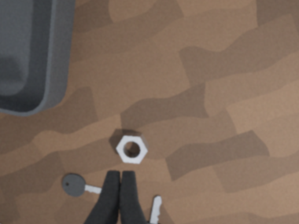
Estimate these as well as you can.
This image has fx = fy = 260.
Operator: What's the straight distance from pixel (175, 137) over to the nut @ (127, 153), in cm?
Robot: About 4.9 cm
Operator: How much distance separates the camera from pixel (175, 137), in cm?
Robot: About 24.7 cm
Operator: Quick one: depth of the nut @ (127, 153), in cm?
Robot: About 25.0 cm
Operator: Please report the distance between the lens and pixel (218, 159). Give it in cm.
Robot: About 24.6 cm
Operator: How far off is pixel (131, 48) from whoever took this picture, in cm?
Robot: About 23.6 cm
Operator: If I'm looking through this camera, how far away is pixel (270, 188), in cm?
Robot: About 24.4 cm
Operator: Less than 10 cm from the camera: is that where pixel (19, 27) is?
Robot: Nope
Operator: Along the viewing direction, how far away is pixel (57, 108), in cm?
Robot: About 25.8 cm
